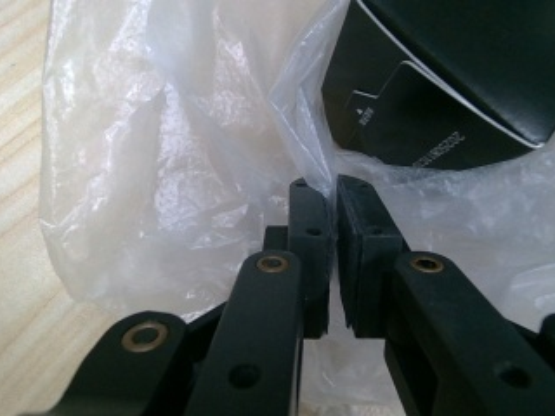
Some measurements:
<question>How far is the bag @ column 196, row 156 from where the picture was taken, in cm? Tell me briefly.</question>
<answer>The bag @ column 196, row 156 appears at a camera distance of 11.9cm.</answer>
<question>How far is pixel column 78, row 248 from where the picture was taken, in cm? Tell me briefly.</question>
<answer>Pixel column 78, row 248 appears at a camera distance of 10.5cm.</answer>
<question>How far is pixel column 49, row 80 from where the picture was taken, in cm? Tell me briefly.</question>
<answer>Pixel column 49, row 80 appears at a camera distance of 12.4cm.</answer>
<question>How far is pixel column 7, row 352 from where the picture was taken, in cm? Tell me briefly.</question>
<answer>Pixel column 7, row 352 appears at a camera distance of 10.9cm.</answer>
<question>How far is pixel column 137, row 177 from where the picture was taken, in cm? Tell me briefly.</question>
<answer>Pixel column 137, row 177 appears at a camera distance of 11.5cm.</answer>
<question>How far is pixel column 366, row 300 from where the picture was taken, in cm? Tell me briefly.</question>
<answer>Pixel column 366, row 300 appears at a camera distance of 8.1cm.</answer>
